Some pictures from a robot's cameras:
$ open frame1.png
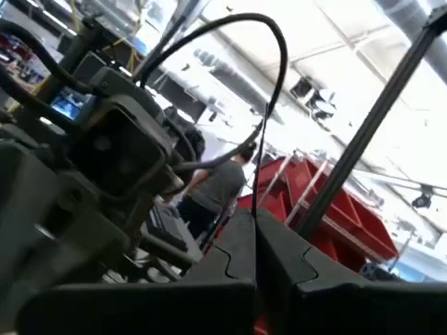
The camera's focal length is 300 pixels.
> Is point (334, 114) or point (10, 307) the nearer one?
Point (10, 307)
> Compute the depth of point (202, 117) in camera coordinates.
Around 16.2 ft
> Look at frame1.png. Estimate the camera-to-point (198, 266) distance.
Around 0.2 ft
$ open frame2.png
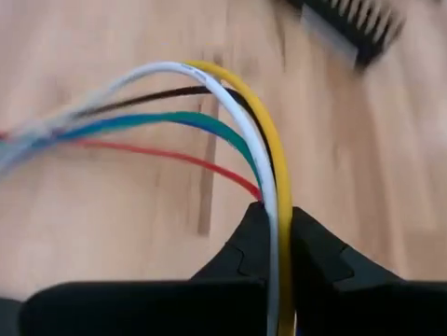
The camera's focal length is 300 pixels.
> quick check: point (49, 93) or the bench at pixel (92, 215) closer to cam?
The bench at pixel (92, 215)
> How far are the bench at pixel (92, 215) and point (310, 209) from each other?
Around 0.6 ft
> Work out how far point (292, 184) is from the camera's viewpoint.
Around 0.9 ft
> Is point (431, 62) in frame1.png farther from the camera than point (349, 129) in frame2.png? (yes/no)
Yes
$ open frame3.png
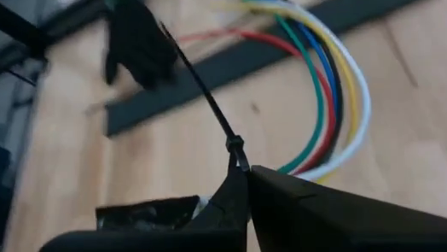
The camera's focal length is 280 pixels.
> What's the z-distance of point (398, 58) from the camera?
Around 0.8 ft
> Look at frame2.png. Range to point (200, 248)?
Around 0.8 ft
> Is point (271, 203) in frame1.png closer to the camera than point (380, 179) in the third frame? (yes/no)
No
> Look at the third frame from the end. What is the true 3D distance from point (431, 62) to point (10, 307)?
Around 8.3 ft
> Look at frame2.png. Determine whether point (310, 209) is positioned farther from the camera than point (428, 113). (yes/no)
No
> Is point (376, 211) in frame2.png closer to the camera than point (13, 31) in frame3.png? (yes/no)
Yes
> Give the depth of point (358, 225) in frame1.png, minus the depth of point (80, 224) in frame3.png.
6.2 ft
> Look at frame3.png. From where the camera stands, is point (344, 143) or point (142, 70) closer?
Point (344, 143)
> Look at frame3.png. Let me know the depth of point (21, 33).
Around 1.7 ft
